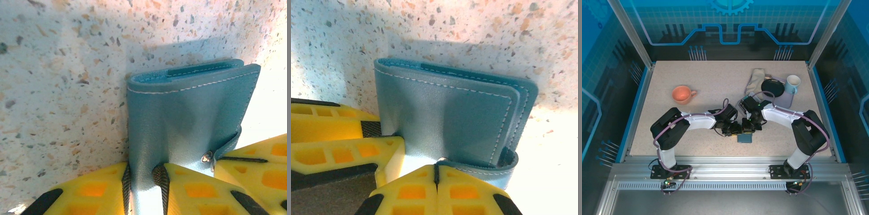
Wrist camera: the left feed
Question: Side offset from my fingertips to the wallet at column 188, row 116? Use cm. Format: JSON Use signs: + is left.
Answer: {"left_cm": -1.9}

